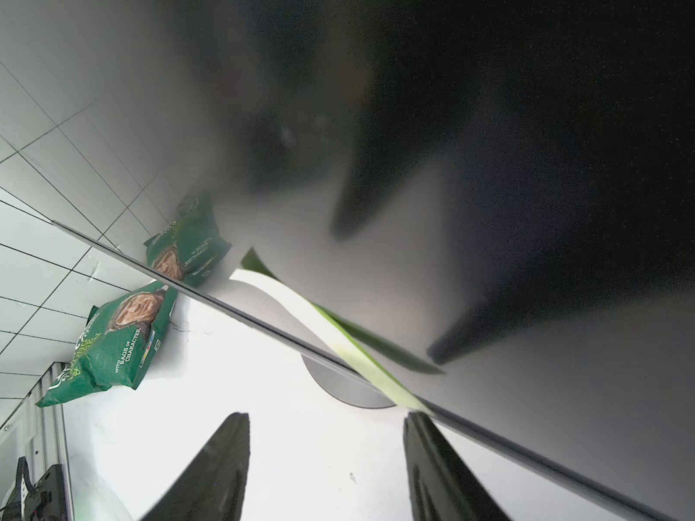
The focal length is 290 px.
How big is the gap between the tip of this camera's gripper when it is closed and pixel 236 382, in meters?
0.35

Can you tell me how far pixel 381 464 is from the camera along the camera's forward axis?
0.969ft

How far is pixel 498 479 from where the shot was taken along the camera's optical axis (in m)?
0.26

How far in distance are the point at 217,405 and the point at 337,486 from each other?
193mm

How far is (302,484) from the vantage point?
0.31m

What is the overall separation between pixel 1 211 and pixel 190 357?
35.7cm

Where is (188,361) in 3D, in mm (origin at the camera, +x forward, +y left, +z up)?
(439, 249, -148)

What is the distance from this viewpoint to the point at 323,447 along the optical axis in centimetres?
32.1

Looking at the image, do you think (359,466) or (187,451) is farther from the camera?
(187,451)

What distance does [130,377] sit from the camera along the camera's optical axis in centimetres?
39.3

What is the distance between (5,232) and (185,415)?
39.9cm

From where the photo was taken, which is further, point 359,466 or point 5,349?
point 5,349

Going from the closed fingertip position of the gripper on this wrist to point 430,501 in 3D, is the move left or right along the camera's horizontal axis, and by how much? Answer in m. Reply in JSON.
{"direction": "right", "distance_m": 0.029}

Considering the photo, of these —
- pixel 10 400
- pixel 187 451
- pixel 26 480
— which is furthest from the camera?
pixel 10 400

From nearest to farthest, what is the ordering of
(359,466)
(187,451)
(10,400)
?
(359,466)
(187,451)
(10,400)

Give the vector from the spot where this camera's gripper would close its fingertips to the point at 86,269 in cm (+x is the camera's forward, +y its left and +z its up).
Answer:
(43.5, 50.1, 3.4)

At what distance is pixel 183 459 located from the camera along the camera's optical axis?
375mm

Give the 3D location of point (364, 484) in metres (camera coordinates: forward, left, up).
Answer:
(0.294, -0.016, -0.209)

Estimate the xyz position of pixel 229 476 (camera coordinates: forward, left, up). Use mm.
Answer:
(72, 30, -52)

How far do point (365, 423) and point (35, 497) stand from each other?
0.55 m

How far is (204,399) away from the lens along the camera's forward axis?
401mm

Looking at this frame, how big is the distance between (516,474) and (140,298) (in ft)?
1.81

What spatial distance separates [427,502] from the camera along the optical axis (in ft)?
0.28

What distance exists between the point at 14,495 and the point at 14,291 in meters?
0.30

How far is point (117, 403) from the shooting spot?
458mm

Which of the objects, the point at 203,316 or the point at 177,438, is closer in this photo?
the point at 177,438

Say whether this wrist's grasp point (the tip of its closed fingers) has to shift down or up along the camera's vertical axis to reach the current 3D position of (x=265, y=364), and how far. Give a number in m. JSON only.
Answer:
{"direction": "down", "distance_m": 0.081}
